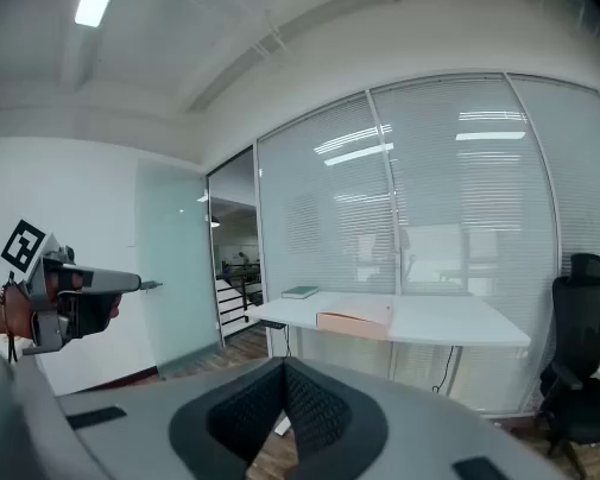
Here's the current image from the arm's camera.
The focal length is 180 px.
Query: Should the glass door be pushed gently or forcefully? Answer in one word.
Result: Gently
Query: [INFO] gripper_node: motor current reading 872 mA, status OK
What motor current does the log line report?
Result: 872 mA
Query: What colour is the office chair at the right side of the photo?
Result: Black
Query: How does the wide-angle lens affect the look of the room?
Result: It makes straight lines, such as the window frames, look curved.
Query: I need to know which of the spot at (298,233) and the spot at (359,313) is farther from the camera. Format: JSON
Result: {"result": "spot at (298,233)"}
